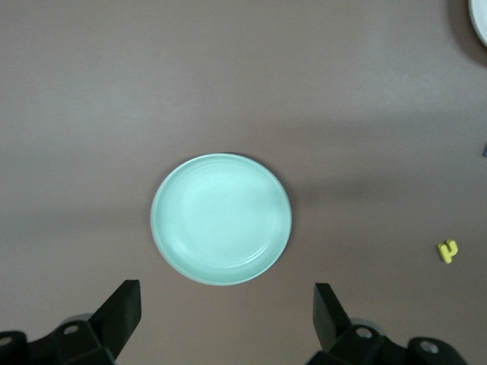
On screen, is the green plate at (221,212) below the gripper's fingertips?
No.
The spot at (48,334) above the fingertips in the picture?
No.
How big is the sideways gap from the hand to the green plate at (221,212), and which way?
The sideways correction needed to align the end effector with the green plate is 28 mm left.
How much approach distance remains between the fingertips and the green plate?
The green plate lies ahead of the gripper tips, along the gripper axis, by 283 mm.
